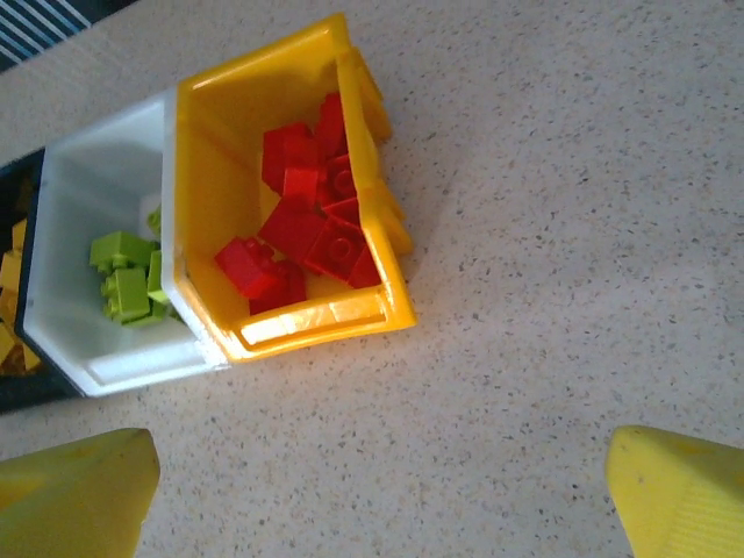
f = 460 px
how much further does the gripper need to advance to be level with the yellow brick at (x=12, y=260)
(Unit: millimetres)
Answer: 272 mm
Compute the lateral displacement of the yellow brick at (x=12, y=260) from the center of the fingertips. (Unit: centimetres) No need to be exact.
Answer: left 30 cm
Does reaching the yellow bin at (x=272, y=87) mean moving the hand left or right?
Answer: left
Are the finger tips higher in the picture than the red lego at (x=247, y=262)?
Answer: no
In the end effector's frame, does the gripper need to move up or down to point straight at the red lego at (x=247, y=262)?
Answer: down
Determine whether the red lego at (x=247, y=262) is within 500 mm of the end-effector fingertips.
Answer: yes
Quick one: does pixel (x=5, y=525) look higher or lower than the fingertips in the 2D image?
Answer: lower
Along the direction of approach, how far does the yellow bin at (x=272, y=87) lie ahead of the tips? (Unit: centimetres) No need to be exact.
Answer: 25 cm
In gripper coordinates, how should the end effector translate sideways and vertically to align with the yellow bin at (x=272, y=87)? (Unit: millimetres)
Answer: left 69 mm, up 56 mm
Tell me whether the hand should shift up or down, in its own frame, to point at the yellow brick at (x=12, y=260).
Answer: down
